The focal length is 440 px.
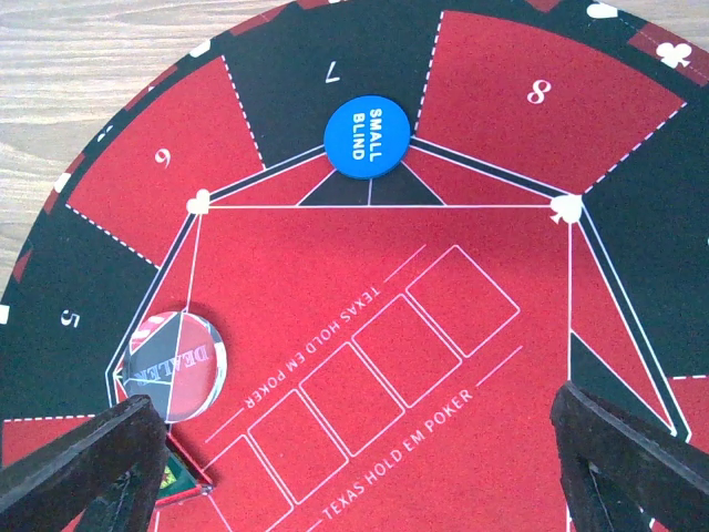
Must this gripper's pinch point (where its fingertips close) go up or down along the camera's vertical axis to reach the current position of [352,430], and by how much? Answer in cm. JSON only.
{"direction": "down", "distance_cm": 4.9}

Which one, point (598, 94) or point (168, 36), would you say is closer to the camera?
point (598, 94)

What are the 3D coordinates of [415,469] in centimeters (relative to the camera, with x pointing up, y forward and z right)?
(-9.6, 20.6, 2.9)

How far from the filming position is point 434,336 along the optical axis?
0.707ft

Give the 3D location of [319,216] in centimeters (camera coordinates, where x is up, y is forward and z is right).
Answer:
(2.8, 24.1, -2.0)

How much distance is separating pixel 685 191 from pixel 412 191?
0.128 metres

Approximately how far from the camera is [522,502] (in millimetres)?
194

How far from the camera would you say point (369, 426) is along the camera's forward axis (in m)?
0.215

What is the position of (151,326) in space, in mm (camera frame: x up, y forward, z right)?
(-34, 248, -118)

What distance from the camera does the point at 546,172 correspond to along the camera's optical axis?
0.217 m

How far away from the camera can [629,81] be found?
0.706ft

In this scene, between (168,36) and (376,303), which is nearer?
(376,303)

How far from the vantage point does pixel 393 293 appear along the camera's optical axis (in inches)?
8.82

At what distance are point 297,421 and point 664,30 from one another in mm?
272

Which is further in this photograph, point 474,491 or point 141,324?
point 141,324

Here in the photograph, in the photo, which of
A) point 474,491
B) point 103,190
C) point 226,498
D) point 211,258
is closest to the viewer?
point 474,491

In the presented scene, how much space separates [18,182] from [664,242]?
39.5 centimetres

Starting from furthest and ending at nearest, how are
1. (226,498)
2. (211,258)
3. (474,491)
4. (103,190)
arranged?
(103,190) > (211,258) > (226,498) > (474,491)

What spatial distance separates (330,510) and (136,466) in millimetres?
154

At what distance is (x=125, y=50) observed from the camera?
29.8 cm

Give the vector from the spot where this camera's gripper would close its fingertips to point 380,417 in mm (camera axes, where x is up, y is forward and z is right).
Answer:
(-41, 119, 12)

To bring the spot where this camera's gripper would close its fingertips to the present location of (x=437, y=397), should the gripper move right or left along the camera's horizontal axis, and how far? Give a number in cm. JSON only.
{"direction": "right", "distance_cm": 3.9}

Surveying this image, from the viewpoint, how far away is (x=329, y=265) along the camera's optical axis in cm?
23.4

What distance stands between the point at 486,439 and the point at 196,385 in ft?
0.498

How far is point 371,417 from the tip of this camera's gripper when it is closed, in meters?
0.127

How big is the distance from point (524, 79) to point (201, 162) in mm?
191

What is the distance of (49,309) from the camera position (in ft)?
0.891
